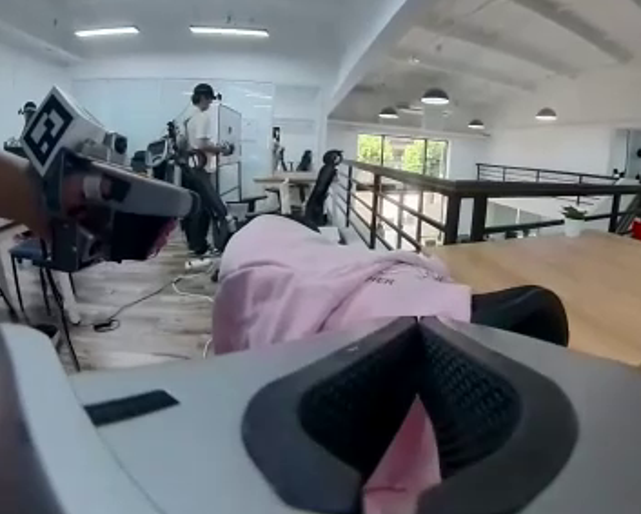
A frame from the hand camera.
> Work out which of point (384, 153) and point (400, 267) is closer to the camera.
point (400, 267)
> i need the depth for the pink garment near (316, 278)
18.2 cm
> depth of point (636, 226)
108.5 cm
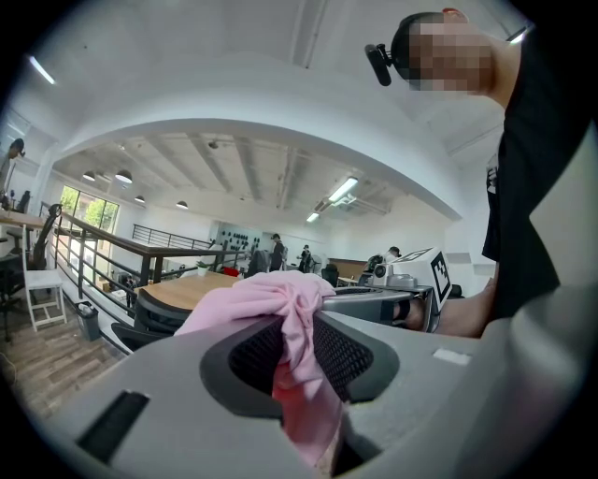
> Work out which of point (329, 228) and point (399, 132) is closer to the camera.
point (399, 132)
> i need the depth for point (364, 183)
278.7 cm
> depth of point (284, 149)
267.9 cm
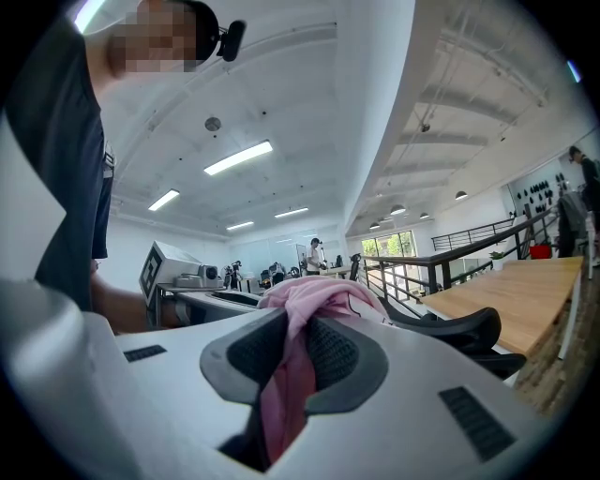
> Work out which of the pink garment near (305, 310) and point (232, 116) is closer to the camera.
the pink garment near (305, 310)
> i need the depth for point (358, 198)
264.3 cm
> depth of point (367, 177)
184.0 cm
